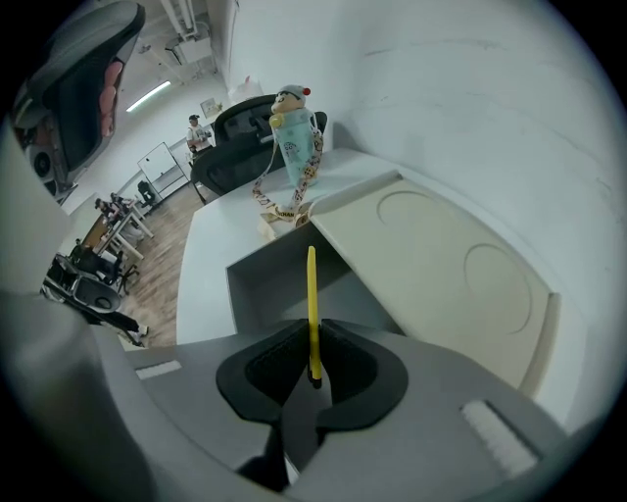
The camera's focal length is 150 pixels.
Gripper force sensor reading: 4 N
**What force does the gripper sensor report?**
4 N

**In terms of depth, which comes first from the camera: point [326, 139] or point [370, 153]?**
point [370, 153]

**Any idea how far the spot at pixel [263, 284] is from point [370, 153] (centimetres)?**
50.1

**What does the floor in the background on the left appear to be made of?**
Wood or wood-effect planks

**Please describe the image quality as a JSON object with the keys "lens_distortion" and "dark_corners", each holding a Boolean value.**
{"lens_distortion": true, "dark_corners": true}

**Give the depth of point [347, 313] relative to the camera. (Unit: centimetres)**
14.5

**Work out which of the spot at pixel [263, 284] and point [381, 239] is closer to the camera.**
point [381, 239]

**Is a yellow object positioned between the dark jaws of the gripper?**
Yes, a slender yellow object is positioned between the jaws.

